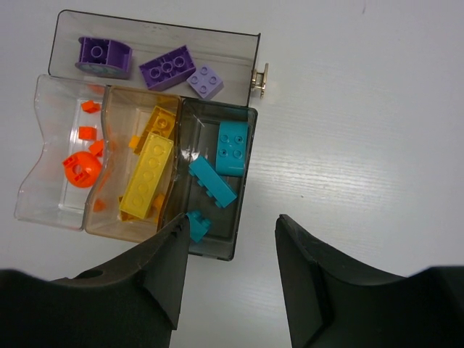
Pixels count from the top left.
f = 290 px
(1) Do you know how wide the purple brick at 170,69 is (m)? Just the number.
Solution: 0.038
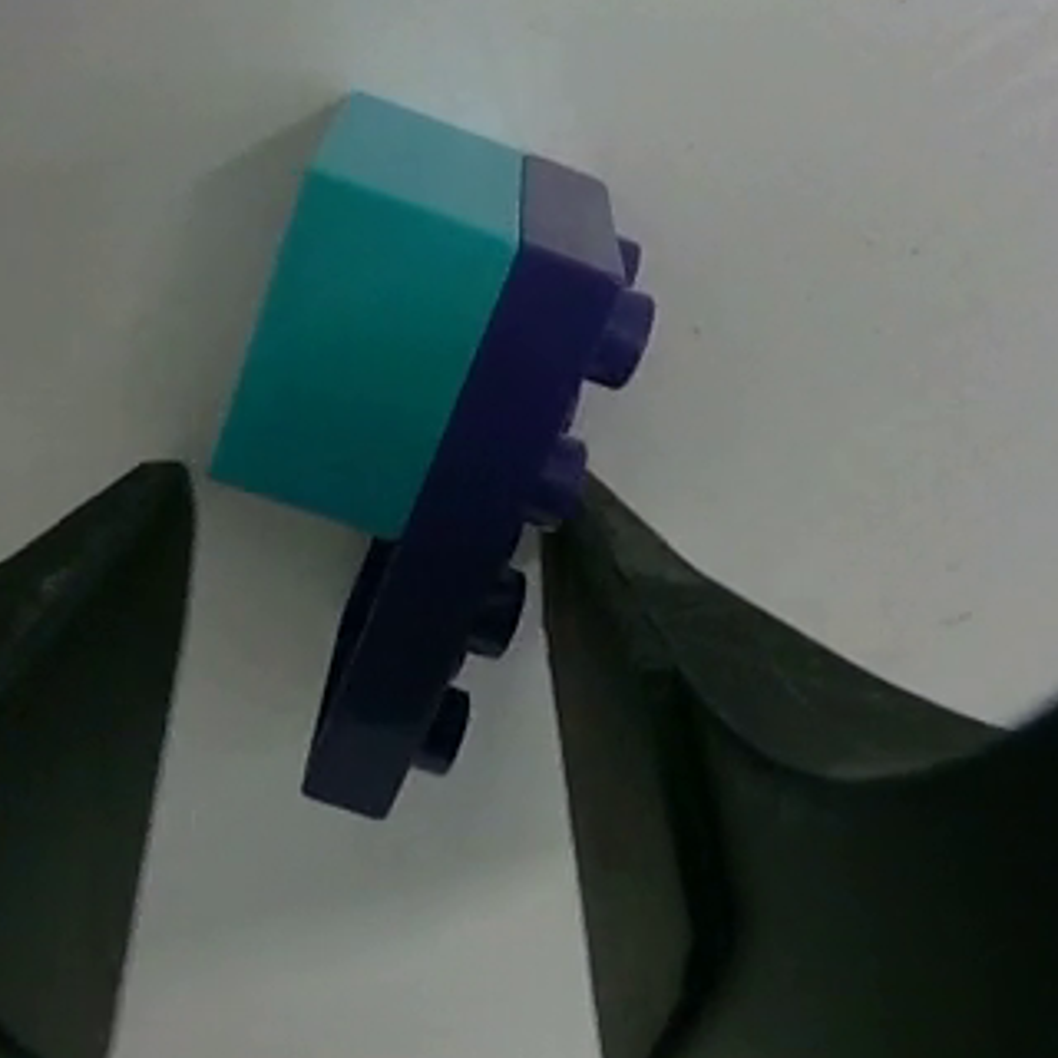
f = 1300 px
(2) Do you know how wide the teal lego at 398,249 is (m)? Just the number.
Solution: 0.019
